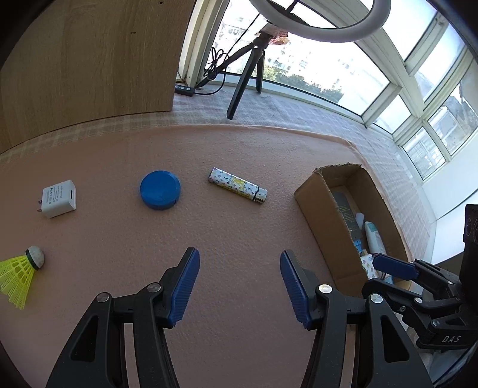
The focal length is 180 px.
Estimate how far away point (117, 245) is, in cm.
16.3
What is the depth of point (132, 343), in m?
0.119
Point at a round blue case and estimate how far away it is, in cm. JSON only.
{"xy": [160, 189], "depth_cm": 19.8}
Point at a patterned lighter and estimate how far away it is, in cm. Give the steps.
Location: (237, 185)
Opposite edges: (210, 173), (266, 197)
Size in the image = sqrt((266 - 210)^2 + (197 - 173)^2) = 61 px
Actual size ≈ 8.2 cm
Depth = focal length * actual size / size in the image = 180 * 8.2 / 61 = 24.2 cm
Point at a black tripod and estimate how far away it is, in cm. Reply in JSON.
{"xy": [248, 69], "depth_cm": 28.5}
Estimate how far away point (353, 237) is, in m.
0.270
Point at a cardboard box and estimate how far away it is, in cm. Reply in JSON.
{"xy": [314, 206], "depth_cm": 24.6}
